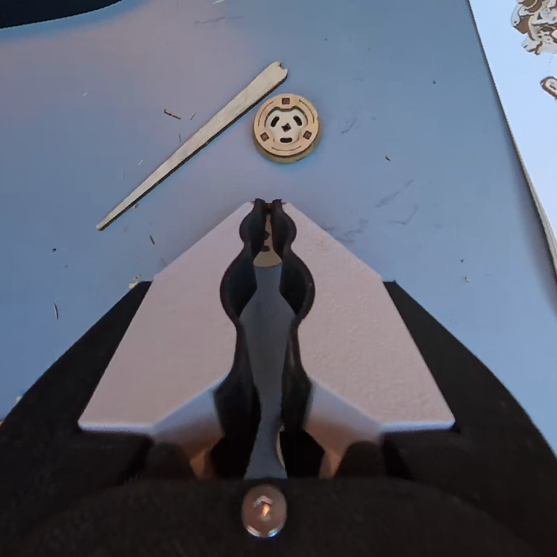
(1) How far does the grey table seen at (x=358, y=6) lie from the point of view of this shot (mm)? Number only.
Solution: 155
(2) What's the camera's distance to the round wooden wheel seen at (x=286, y=128) (mm)? Number only.
Solution: 154
(3) What is the distance between the round wooden wheel seen at (x=286, y=128) and the grey table seen at (x=358, y=6), measured point to point (mm)? Number only.
Solution: 63
(4) What is the depth value of the spot at (x=386, y=235) (mm)? Number only.
Solution: 153
(5) Out of the spot at (x=522, y=400) and the spot at (x=437, y=331), which is closer in?
Solution: spot at (x=437, y=331)
